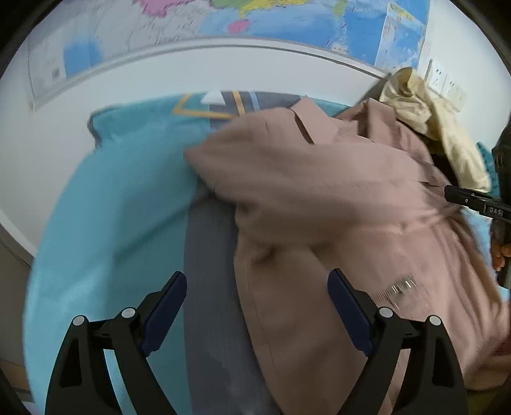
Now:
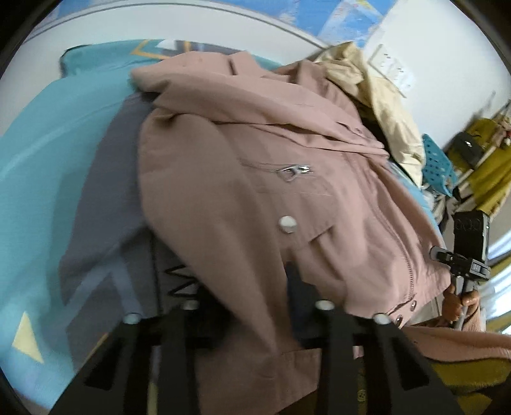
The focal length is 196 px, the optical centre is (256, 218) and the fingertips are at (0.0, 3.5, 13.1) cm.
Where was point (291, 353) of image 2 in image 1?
out of view
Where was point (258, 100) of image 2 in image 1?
[358, 210]
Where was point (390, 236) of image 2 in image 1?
[469, 320]
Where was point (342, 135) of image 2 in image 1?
[431, 210]
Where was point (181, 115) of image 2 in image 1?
[280, 251]
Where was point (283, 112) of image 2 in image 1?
[383, 214]
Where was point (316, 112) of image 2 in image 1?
[407, 186]
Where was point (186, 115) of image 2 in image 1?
[287, 252]
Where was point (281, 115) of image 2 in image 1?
[381, 217]
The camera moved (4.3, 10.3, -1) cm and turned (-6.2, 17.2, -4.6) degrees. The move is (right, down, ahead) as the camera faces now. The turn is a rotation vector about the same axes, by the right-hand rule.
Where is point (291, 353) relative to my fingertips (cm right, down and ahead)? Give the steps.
In image 1: out of view, so can't triangulate
Depth by eye ≈ 8.8 cm
Right of the camera ≈ 1.9 cm
Down from the camera ≈ 7.4 cm
Offset = (right, down, depth) - fingertips = (1.9, 7.4, 8.8) - (0.0, 3.5, 13.1) = (1.9, 3.9, -4.3) cm
Between the fingers? no
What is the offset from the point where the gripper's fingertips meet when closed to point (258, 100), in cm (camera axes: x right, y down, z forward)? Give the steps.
In image 1: (358, 210)
Lens distortion: too large to triangulate
Depth by eye ≈ 17.8 cm
Right of the camera ≈ 0.3 cm
Down from the camera ≈ -12.3 cm
Offset = (right, down, depth) - fingertips = (0.3, -12.3, 17.8) - (0.0, 3.5, 13.1) = (0.3, -15.8, 4.7) cm
Between the fingers? no
